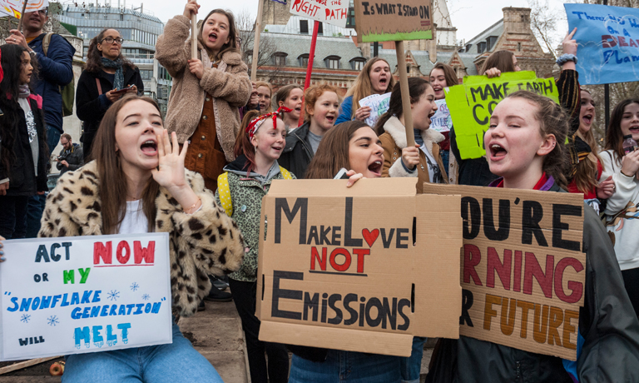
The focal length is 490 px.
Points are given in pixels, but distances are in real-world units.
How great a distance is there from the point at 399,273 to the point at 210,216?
3.15 ft

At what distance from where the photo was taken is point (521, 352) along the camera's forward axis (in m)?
1.78

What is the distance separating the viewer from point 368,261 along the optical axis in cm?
191

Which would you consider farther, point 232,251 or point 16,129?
point 16,129

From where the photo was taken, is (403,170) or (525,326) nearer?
(525,326)

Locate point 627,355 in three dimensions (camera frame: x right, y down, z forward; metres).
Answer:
(1.01, 0.54, 1.60)

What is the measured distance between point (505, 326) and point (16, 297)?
194 cm

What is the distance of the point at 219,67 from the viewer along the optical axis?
4371mm

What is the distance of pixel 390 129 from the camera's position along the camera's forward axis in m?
3.56

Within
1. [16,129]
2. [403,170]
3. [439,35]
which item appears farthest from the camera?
[439,35]

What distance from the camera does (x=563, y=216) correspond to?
172 cm

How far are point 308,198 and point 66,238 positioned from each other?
1.03 meters

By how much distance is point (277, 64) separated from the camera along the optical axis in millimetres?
41156

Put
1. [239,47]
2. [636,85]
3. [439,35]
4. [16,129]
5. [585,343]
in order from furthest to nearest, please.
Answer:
[439,35], [636,85], [239,47], [16,129], [585,343]

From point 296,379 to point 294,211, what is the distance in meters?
0.87

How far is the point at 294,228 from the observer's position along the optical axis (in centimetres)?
201

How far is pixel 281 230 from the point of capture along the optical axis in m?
2.03

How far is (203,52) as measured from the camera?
4340 millimetres

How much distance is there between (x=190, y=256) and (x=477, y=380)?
1.39m

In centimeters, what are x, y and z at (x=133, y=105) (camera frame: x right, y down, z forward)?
(-94, -44, 246)

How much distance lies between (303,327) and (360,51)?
146 feet

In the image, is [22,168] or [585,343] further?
[22,168]

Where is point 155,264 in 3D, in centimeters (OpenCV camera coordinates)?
(-71, 31, 210)
